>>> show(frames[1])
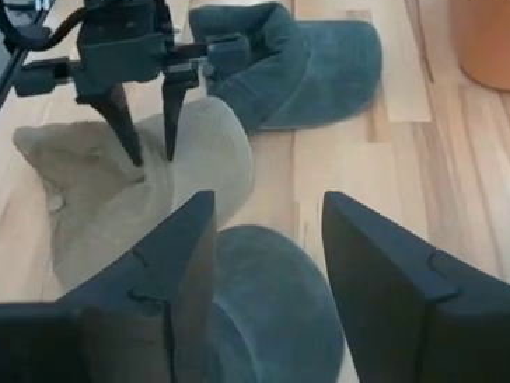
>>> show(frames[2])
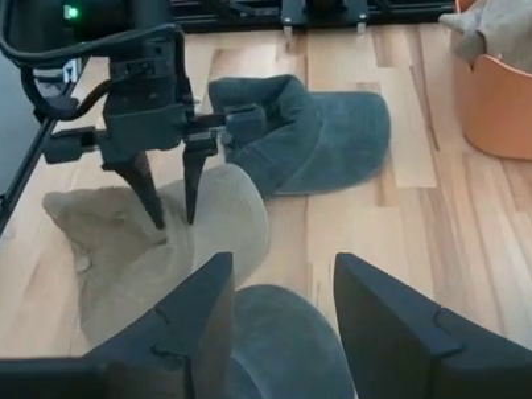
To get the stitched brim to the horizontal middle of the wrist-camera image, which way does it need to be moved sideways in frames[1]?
Left.
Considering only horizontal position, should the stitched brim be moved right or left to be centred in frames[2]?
Left.
